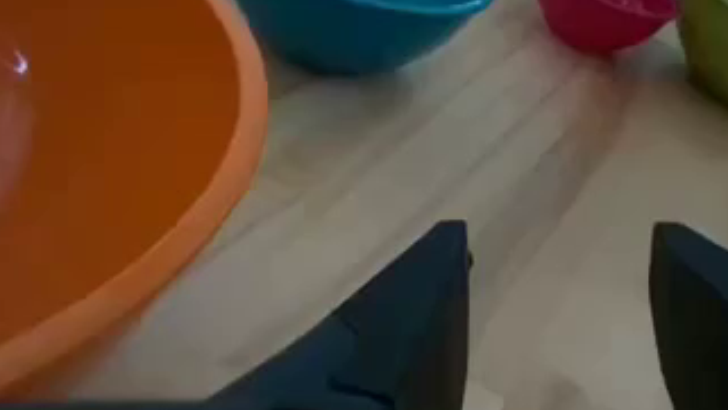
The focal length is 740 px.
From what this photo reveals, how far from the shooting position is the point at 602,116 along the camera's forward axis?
44.6 cm

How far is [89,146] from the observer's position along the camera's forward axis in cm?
23.6

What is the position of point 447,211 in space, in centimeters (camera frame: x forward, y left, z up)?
(33.3, -3.8, -0.3)

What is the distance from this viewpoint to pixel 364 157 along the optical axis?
1.138ft

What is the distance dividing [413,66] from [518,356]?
0.672 feet

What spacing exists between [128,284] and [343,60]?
248 mm

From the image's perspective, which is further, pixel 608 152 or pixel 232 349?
pixel 608 152

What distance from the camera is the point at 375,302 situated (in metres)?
0.080

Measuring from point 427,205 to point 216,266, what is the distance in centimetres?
9.9

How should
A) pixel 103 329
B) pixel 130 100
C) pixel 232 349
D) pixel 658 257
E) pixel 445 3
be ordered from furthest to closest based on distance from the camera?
pixel 445 3
pixel 232 349
pixel 130 100
pixel 103 329
pixel 658 257

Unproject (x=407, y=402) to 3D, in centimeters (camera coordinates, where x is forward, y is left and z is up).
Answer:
(6.5, -0.4, -1.7)

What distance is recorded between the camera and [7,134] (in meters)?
0.252

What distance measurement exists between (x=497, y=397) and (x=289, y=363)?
0.207 meters

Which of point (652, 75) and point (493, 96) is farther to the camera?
point (652, 75)

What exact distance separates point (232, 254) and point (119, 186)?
0.069 meters

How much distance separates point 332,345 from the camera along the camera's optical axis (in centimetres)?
7.1

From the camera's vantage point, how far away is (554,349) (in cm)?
28.5

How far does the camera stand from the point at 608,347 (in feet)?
0.959

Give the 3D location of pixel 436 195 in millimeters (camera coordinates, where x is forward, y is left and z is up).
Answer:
(340, -34, 4)

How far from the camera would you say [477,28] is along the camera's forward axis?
19.35 inches

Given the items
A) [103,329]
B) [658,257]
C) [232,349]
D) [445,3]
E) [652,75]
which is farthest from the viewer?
[652,75]

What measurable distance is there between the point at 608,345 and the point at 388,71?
199 mm

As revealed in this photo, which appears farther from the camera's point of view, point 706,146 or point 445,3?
point 706,146
